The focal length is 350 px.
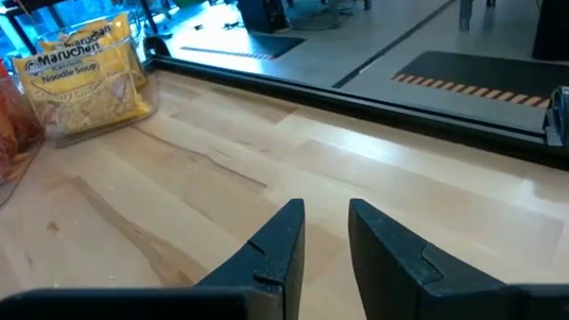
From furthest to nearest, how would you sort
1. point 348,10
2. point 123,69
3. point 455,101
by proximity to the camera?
point 348,10 > point 455,101 > point 123,69

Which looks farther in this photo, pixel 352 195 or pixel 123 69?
pixel 123 69

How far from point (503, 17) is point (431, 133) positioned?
3034mm

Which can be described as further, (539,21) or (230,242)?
(539,21)

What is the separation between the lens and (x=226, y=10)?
4854 millimetres

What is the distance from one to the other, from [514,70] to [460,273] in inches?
93.81

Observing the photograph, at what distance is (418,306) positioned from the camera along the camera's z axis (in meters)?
0.061

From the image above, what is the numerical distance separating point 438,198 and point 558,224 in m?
0.075

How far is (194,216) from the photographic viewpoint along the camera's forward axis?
303 millimetres

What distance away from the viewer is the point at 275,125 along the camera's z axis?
1.299ft

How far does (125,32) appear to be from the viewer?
1.650 feet

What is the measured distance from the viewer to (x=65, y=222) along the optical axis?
0.339m

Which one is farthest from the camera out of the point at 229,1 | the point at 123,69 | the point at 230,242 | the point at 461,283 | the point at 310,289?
the point at 229,1

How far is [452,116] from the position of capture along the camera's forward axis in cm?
30.9

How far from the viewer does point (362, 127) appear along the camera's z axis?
1.166ft

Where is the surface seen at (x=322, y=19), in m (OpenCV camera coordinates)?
(0.391, -1.438, 3.532)

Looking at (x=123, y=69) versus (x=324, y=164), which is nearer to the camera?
(x=324, y=164)

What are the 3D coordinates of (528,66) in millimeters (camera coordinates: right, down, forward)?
(1452, -557, 1975)

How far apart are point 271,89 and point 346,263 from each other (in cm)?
28.6

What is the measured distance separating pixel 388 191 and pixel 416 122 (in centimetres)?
9.0

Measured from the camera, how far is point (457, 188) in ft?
0.849

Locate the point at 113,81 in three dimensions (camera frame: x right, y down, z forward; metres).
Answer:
(-0.231, -0.106, 0.476)

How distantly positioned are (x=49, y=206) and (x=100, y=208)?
6.9cm
